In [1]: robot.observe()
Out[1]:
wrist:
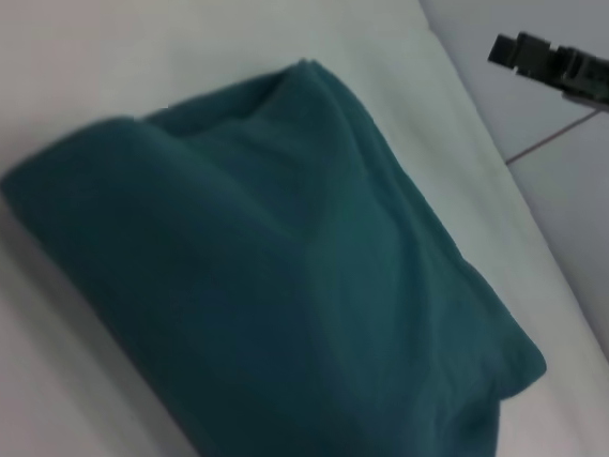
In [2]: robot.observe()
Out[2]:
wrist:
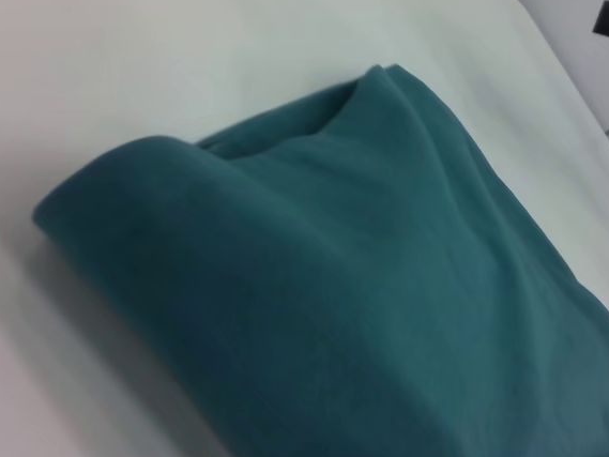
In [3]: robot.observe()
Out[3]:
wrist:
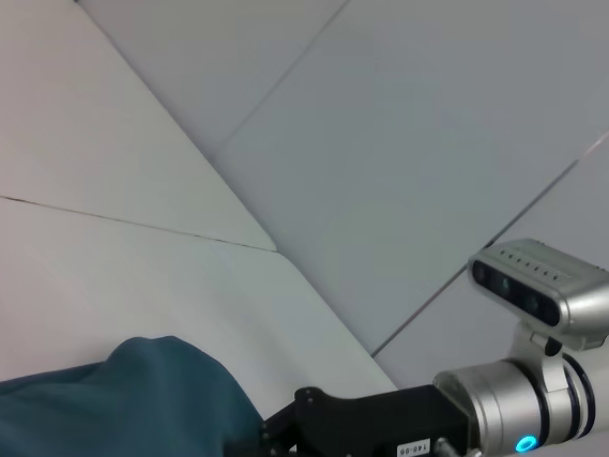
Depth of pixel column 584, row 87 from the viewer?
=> 79.0 centimetres
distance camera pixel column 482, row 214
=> 82.6 centimetres
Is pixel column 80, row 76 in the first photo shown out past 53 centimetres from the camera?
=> no
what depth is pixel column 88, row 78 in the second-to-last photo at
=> 24.0 centimetres
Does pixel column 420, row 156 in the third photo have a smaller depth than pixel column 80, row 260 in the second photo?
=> no
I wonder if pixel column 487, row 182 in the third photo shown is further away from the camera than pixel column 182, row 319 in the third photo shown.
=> yes
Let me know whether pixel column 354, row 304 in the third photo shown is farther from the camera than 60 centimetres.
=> yes
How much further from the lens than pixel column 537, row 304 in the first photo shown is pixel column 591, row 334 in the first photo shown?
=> 11.0 centimetres
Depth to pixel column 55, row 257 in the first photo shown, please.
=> 21.2 centimetres
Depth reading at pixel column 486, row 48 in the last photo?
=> 84.5 centimetres
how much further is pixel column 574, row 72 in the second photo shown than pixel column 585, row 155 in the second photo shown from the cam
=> 10.6 centimetres
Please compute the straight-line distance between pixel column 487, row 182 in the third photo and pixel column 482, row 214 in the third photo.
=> 4.1 centimetres
